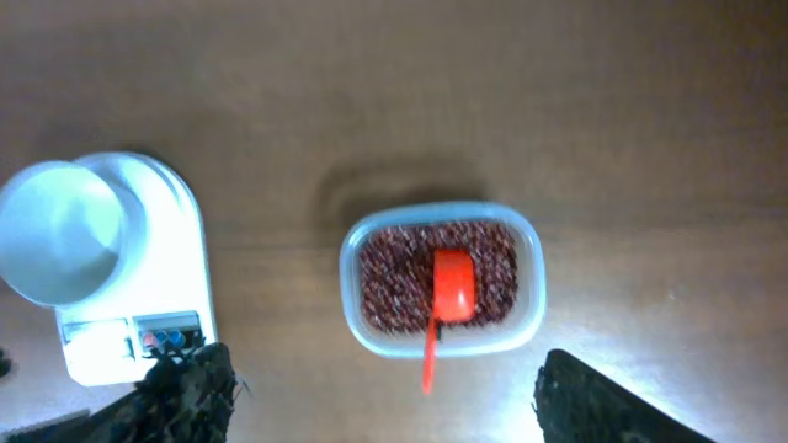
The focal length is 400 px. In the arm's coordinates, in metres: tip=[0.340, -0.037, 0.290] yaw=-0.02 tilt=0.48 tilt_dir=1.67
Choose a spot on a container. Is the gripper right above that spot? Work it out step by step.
Container: pixel (466, 342)
Going straight down, the gripper lands at: (409, 275)
Offset right in the image ≈ 0.046 m
Offset up in the image ≈ -0.052 m
Image right, in the arm's axes = (cos(yaw), sin(yaw)) = (cos(-0.02), sin(-0.02)) = (1.000, -0.020)
Image up, in the arm's axes = (-sin(yaw), cos(yaw)) = (0.020, 1.000)
Move = offset right · image right + offset up · image up = 0.046 · (1.000, -0.020) + (-0.052) · (0.020, 1.000) = (0.045, -0.053) m
Goal = tip + move = (0.340, -0.037) + (0.045, -0.053) = (0.385, -0.090) m
Distance to move = √(0.045² + (-0.053)²) = 0.070 m
Lined up (within 0.02 m)? 0.070 ≥ 0.02, so no
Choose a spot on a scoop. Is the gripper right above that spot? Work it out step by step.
Scoop: pixel (452, 303)
Going straight down, the gripper lands at: (409, 275)
Offset right in the image ≈ 0.034 m
Offset up in the image ≈ -0.019 m
Image right, in the arm's axes = (cos(yaw), sin(yaw)) = (cos(-0.02), sin(-0.02)) = (1.000, -0.020)
Image up, in the arm's axes = (-sin(yaw), cos(yaw)) = (0.020, 1.000)
Move = offset right · image right + offset up · image up = 0.034 · (1.000, -0.020) + (-0.019) · (0.020, 1.000) = (0.034, -0.020) m
Goal = tip + move = (0.340, -0.037) + (0.034, -0.020) = (0.374, -0.057) m
Distance to move = √(0.034² + (-0.020)²) = 0.039 m
Lined up (within 0.02 m)? 0.039 ≥ 0.02, so no
